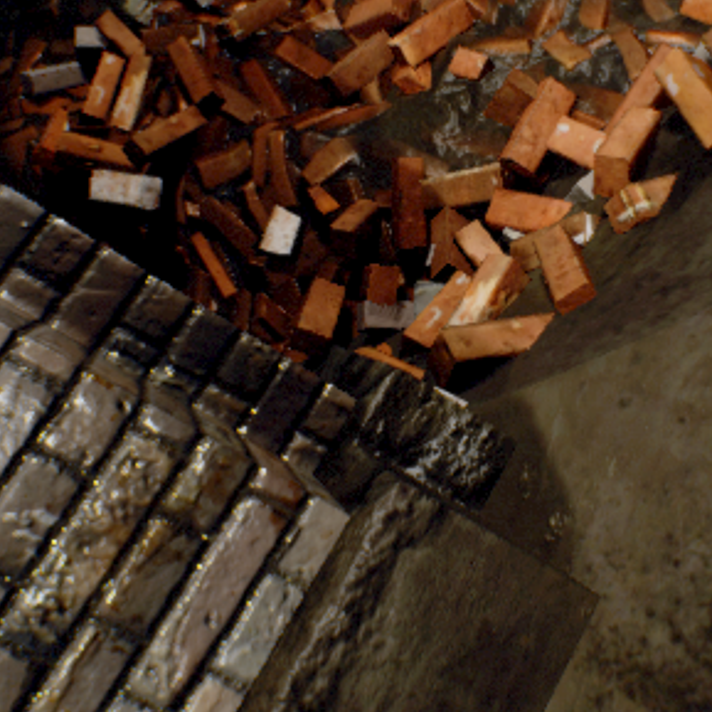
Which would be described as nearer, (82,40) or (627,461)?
(627,461)

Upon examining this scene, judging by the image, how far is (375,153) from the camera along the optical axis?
2.71 meters

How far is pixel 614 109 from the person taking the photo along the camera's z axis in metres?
2.47

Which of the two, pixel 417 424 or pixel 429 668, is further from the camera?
pixel 417 424

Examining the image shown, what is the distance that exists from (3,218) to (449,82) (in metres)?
1.80

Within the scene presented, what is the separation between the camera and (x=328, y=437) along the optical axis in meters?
1.55

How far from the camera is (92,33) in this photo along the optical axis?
3.45m

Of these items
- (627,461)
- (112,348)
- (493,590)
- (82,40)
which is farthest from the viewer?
(82,40)

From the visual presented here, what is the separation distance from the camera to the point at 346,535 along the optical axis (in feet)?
4.10

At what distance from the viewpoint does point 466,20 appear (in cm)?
277

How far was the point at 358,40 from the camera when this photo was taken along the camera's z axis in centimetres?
312

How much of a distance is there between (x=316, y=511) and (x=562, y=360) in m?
0.61

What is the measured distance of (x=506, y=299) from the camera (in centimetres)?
210

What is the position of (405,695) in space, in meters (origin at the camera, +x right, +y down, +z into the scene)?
(0.08, 0.47, 1.21)

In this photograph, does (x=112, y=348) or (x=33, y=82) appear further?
(x=33, y=82)

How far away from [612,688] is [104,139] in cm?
292

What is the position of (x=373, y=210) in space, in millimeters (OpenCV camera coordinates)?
(70, -525, 2748)

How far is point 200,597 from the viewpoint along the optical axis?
1.23 meters

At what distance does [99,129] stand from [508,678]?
2892mm

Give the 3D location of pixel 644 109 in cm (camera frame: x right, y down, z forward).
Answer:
(81, -69, 206)

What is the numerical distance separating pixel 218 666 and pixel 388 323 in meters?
1.45

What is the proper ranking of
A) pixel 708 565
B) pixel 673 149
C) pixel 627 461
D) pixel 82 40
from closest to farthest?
1. pixel 708 565
2. pixel 627 461
3. pixel 673 149
4. pixel 82 40

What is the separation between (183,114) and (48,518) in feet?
7.52
